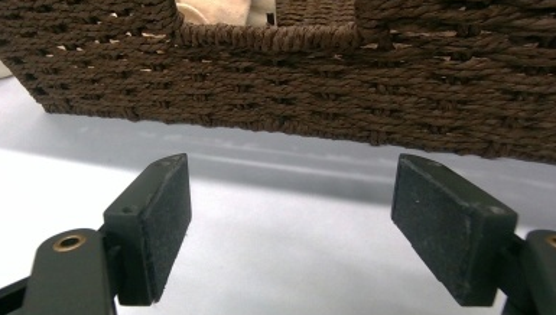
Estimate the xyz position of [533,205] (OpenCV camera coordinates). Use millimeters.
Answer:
(105, 20, 132)

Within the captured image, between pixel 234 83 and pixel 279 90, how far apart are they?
0.025 meters

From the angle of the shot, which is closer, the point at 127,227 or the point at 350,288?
the point at 127,227

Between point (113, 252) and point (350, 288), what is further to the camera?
point (350, 288)

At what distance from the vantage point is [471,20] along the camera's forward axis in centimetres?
11.2

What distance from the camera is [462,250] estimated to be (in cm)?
7.1

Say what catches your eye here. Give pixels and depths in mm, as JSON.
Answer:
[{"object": "basket wall", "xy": [322, 78], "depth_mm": 150}]

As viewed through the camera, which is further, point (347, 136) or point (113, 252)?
point (347, 136)

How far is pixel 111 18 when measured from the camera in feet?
0.495

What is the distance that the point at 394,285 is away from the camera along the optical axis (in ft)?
0.378

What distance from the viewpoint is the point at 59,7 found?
0.506ft

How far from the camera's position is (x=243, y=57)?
155 millimetres

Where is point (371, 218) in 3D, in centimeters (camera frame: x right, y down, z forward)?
(4.0, 2.6, 13.6)

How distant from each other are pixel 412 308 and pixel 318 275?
0.034 meters

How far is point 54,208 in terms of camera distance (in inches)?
6.24

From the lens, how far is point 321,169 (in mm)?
159

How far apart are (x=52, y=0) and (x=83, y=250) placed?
152mm

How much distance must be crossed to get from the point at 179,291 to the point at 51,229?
0.264ft
